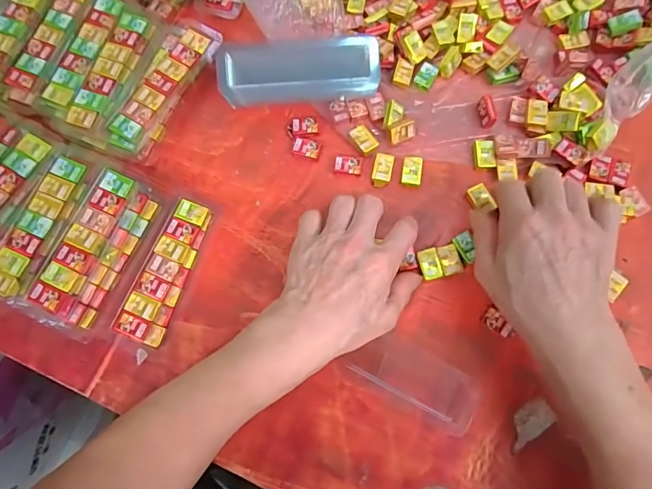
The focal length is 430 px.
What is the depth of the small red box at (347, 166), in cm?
38.5
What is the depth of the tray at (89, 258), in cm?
35.4
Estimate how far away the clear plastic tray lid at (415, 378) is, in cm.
34.0
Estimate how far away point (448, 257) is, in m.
0.36
